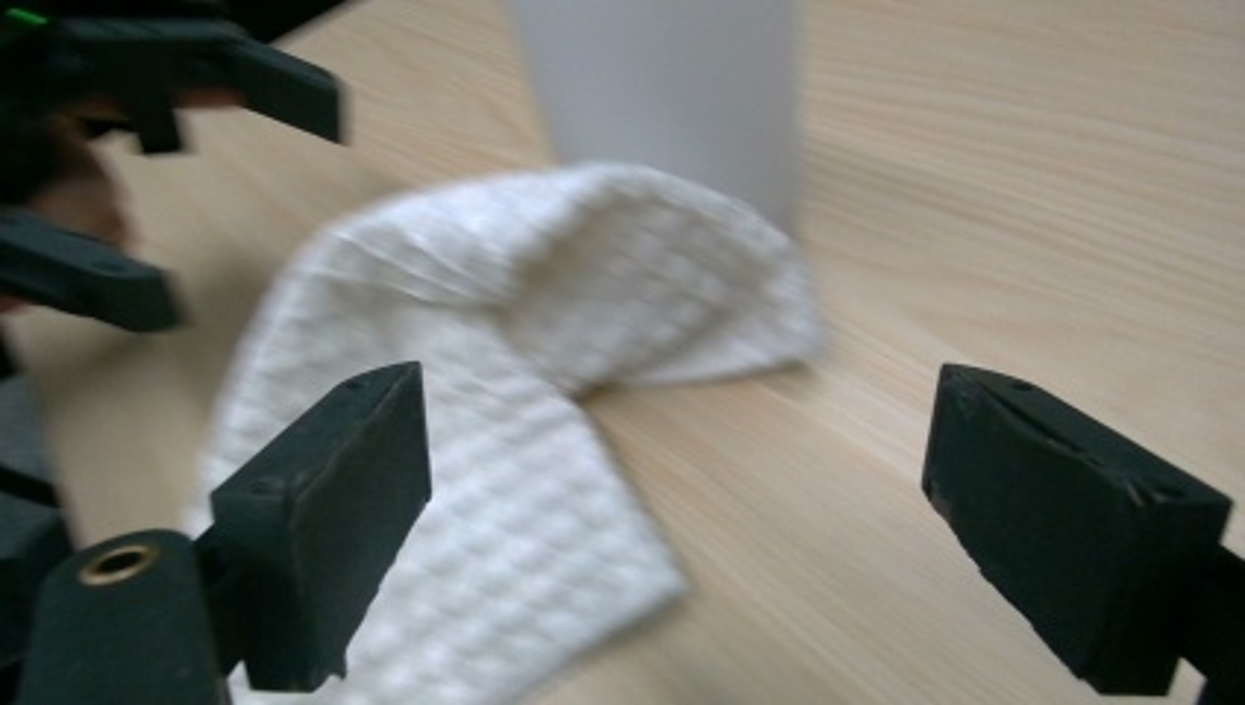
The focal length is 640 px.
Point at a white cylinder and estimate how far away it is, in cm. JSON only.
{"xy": [662, 74], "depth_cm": 16.1}
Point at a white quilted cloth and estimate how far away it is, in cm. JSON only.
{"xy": [574, 280], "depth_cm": 18.9}
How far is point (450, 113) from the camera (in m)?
0.36
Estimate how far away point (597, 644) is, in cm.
16.1
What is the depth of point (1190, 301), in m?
0.19
